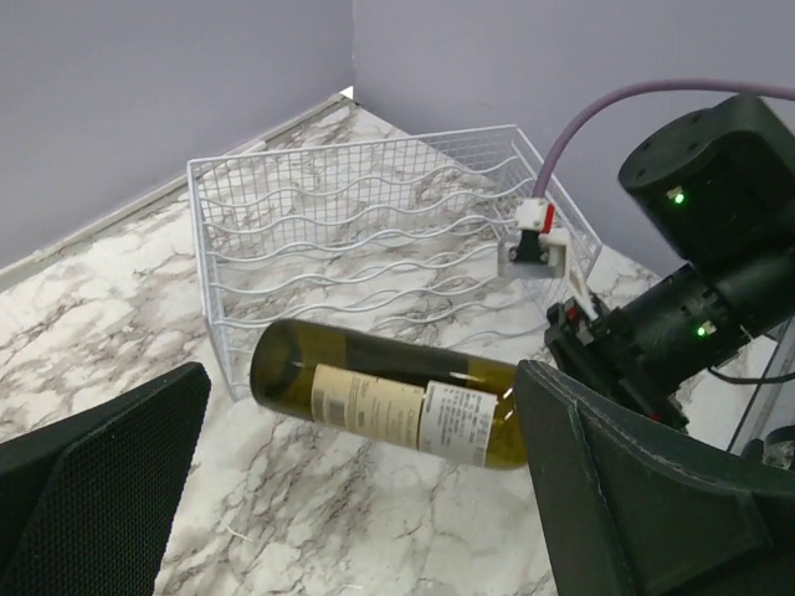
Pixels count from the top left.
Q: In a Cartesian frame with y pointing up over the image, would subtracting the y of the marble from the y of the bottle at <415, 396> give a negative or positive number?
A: Positive.
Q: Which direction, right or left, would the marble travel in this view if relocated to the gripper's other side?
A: Right.
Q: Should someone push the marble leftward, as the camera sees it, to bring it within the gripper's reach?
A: No.
